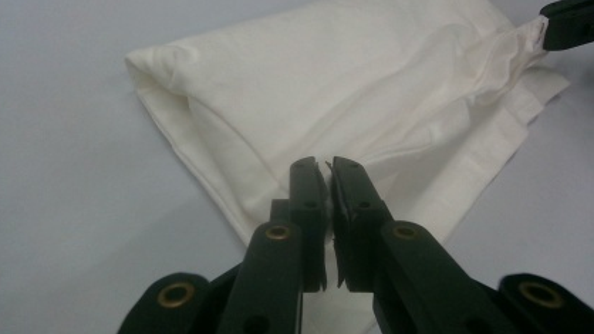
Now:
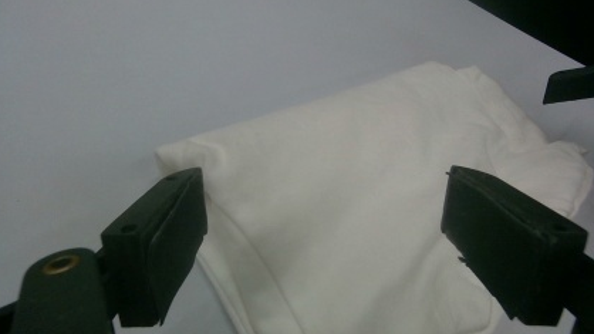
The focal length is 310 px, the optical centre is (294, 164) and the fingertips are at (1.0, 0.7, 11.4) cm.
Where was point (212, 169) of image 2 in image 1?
[184, 63]
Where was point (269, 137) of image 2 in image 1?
[241, 35]
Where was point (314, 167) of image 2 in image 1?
[291, 63]
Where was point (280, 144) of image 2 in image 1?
[254, 42]
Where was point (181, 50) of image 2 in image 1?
out of view
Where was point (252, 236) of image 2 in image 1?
[231, 121]
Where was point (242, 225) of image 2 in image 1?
[219, 111]
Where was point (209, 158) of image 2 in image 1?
[180, 54]
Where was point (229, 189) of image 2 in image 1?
[202, 80]
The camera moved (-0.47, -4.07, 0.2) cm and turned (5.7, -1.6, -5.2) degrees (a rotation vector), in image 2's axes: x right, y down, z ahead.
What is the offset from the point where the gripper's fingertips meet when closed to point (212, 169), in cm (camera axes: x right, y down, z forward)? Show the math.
Match in image 1: (184, 63)
Lens distortion: small
Corrected for the turn = (184, 63) rotated by (-5.7, 1.6, 5.2) degrees = (204, 88)
Disparity in y = 88 − 169 = -81 px
Pixels from centre = 88 − 164 = -76 px
Depth = (focal length × move down − pixels from centre × move ahead) ÷ disparity = (310 × (-4.07) − (-76) × 0.2) ÷ (-81) = (-1261.7 − (-15.2)) ÷ (-81) = -1246.5 ÷ (-81) = 15.4 cm
Right of the camera = (x − centre x) × depth ÷ focal length = (212 − 294) × 15.4 ÷ 310 = -4.1 cm
Down from the camera = (y − centre y) × depth ÷ focal length = (169 − 164) × 15.4 ÷ 310 = 0.2 cm
Offset = (right, down, depth) − fingertips = (-4.1, 0.2, 15.4) − (1.0, 0.7, 11.4) = (-5.1, -0.5, 4.0) cm
Between the fingers? no
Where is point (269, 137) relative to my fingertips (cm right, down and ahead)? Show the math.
Match in image 1: (241, 35)
Lens distortion: small
Corrected for the turn = (241, 35) rotated by (-5.7, 1.6, 5.2) degrees = (262, 67)
Disparity in y = 67 − 137 = -70 px
Pixels from centre = 67 − 164 = -97 px
Depth = (focal length × move down − pixels from centre × move ahead) ÷ disparity = (310 × (-4.07) − (-97) × 0.2) ÷ (-70) = (-1261.7 − (-19.4)) ÷ (-70) = -1242.3 ÷ (-70) = 17.7 cm
Right of the camera = (x − centre x) × depth ÷ focal length = (269 − 294) × 17.7 ÷ 310 = -1.4 cm
Down from the camera = (y − centre y) × depth ÷ focal length = (137 − 164) × 17.7 ÷ 310 = -1.5 cm
Offset = (right, down, depth) − fingertips = (-1.4, -1.5, 17.7) − (1.0, 0.7, 11.4) = (-2.4, -2.2, 6.3) cm
Between the fingers? no
